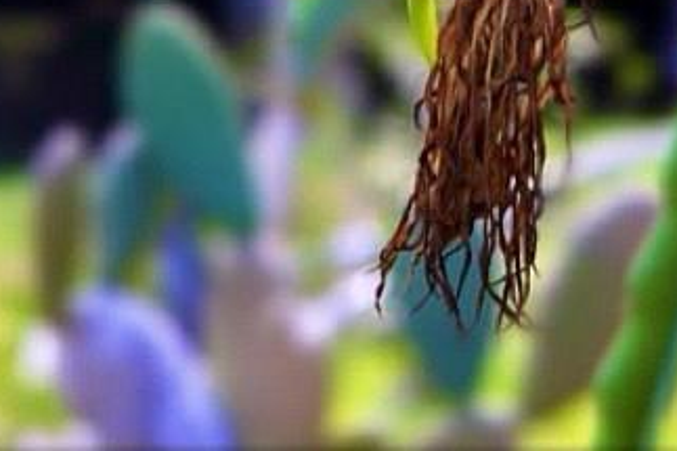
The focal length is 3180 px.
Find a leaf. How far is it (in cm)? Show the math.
Pixel: (187, 114)
Opposite edges: (143, 7), (242, 235)
Apparent size = sqrt((242 - 143)^2 + (235 - 7)^2) = 249 px
True size: about 17.3 cm
Depth = focal length * true size / apparent size = 3180 * 17.3 / 249 = 220.9 cm
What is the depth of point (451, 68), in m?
1.076
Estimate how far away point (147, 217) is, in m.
2.315
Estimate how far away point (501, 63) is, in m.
1.068
